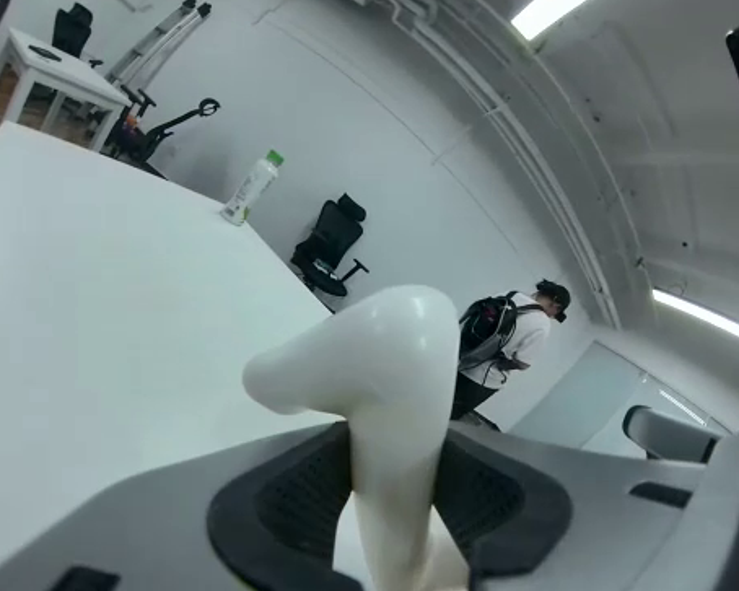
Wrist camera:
As for the spot at [357, 129] and the spot at [546, 432], the farther away is the spot at [546, 432].
The spot at [603, 191] is at a depth of 2.20 m.
From where the picture was taken, the spot at [376, 186] is about 2.45 m away.
A straight line from the spot at [357, 129] to the spot at [546, 432] would be 5.05 m long.
The camera is separated from the spot at [344, 196] by 2.27 m.
The distance from the spot at [599, 357] to the spot at [344, 196] is 4.68 m.
